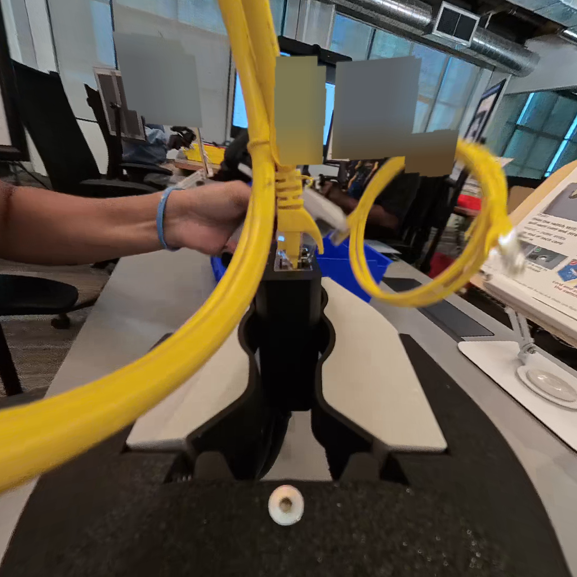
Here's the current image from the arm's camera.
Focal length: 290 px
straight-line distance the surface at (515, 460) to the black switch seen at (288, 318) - 6.4 centimetres
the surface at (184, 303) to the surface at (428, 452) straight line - 45.2 centimetres
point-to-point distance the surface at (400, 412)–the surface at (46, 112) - 150.5 centimetres
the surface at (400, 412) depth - 6.7 centimetres
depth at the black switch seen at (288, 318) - 9.3 centimetres
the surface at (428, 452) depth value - 5.9 centimetres
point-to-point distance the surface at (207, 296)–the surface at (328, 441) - 45.2 centimetres
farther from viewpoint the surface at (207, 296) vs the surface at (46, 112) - the surface at (46, 112)
